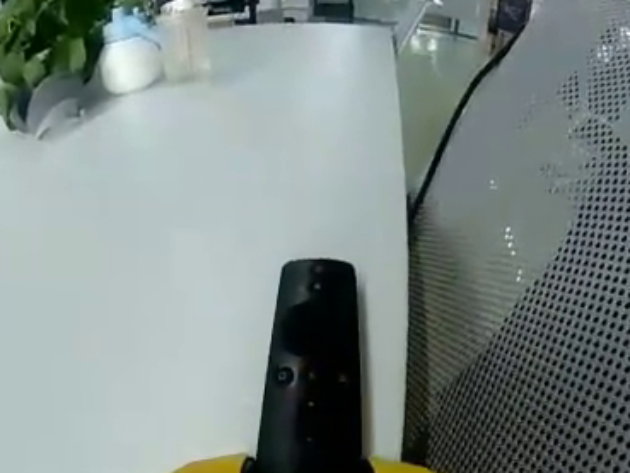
Is distance camera to the potted plant at (53, 26) smaller than 30 inches?
Answer: yes
Is distance camera to pixel (272, 108) smaller than 20 inches?
Answer: yes
Is distance camera to the white table at (87, 284) smaller than 3 inches?
Answer: no
Is distance camera to the black remote control at (311, 403) smaller than 2 inches?
Answer: no
Is distance camera to pixel (239, 338) smaller than 20 inches?
Answer: yes
Is distance camera to pixel (91, 140) smaller than 10 inches?
Answer: no
Tell me how far into the scene pixel (284, 455) sits, measured from the camera.
Answer: about 3.9 inches
I need to know which of pixel (265, 427) and pixel (161, 164) is farther from the camera.
Answer: pixel (161, 164)
